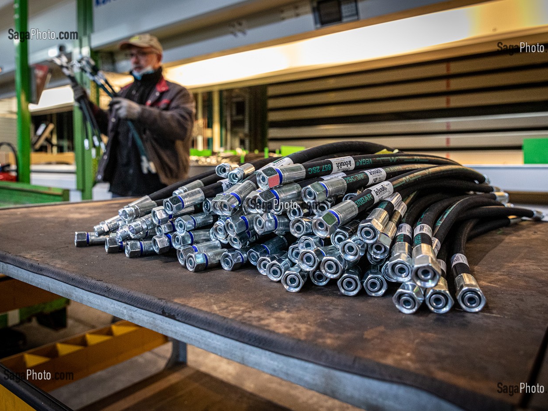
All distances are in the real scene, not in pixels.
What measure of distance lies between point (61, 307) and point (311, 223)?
2.22m

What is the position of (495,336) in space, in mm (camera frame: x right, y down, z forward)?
(296, 174, 536)

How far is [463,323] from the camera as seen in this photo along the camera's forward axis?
582 mm

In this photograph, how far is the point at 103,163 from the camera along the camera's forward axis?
2705 millimetres

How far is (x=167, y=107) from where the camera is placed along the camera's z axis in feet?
8.60

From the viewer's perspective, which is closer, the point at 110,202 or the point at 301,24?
the point at 110,202

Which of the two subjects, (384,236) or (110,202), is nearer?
(384,236)

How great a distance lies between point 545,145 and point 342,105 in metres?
2.41

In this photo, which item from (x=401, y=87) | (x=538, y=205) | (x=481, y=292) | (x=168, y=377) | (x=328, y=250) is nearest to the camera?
(x=481, y=292)

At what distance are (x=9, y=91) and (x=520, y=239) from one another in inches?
305

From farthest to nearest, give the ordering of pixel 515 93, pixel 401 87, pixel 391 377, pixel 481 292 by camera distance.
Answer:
pixel 401 87, pixel 515 93, pixel 481 292, pixel 391 377

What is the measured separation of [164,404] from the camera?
176 cm

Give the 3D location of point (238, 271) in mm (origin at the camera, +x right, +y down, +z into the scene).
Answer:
(-76, 141, 880)

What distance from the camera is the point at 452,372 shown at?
44 cm

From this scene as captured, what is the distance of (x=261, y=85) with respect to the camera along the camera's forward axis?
5.20m

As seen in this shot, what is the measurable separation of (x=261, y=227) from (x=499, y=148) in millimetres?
3158

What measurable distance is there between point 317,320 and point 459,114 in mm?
3501

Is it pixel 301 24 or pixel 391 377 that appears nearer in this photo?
pixel 391 377

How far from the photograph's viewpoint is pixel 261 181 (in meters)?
0.80

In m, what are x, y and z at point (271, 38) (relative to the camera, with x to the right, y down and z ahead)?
(-0.02, -1.17, 2.85)

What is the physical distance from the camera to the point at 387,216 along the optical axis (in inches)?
30.1

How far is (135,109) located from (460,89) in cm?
274

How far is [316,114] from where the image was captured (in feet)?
14.9
